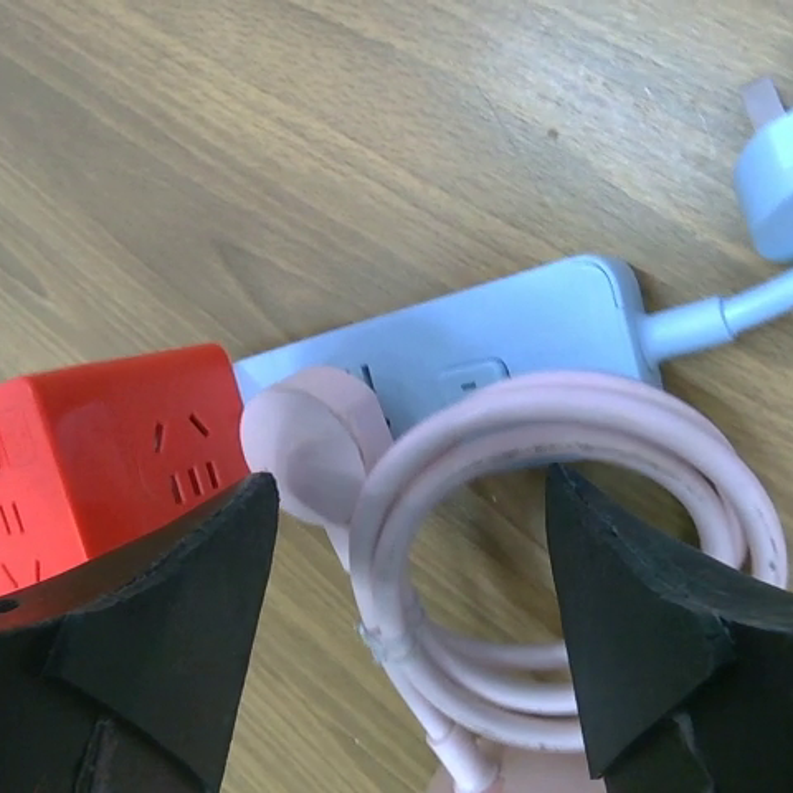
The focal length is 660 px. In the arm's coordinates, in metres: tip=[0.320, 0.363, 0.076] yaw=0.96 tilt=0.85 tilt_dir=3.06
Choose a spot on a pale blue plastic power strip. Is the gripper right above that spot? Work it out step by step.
Pale blue plastic power strip: pixel (471, 339)
Spot straight below the gripper: (409, 485)
Offset right in the picture ≈ 0.008 m
Offset up in the picture ≈ 0.032 m
Picture right, in the arm's axes = (cos(yaw), sin(yaw)) = (cos(0.96), sin(0.96)) = (0.574, 0.819)
Picture up, in the arm's axes = (-sin(yaw), cos(yaw)) = (-0.819, 0.574)
Move = offset right × picture right + offset up × picture up = 0.008 × (0.574, 0.819) + 0.032 × (-0.819, 0.574) = (-0.022, 0.025) m
Target = tip + move = (0.320, 0.363) + (-0.022, 0.025) = (0.298, 0.388) m
Length of the move = √((-0.022)² + 0.025²) = 0.033 m
Lined up (within 0.02 m)? 0.033 ≥ 0.02, so no
